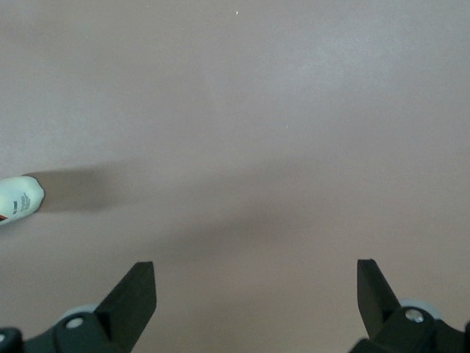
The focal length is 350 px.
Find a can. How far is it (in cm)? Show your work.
Position in the image: (15, 198)
Opposite edges: (11, 178), (20, 218)
Apparent size = √((20 − 11)² + (218 − 178)²) = 41 px
Physical size ≈ 6.9 cm
Depth = focal length × physical size / apparent size = 350 × 6.9 / 41 = 58.9 cm
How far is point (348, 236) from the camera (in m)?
0.605
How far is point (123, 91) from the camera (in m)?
0.597
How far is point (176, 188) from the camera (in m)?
0.608
